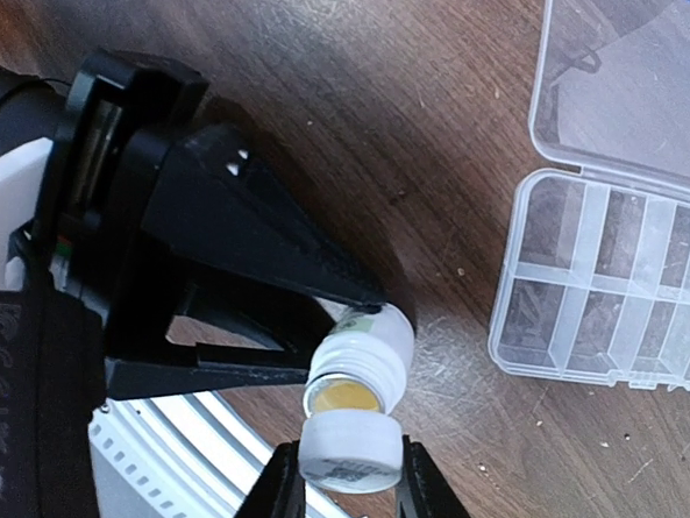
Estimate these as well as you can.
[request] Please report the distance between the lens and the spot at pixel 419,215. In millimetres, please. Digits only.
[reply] 130
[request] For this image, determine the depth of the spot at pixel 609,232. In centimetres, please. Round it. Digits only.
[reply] 11
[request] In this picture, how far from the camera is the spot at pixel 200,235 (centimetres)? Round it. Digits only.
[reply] 9
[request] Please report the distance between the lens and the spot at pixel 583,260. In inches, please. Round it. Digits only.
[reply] 4
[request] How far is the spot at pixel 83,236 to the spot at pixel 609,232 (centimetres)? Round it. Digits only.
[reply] 16
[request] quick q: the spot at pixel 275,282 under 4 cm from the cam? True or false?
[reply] False
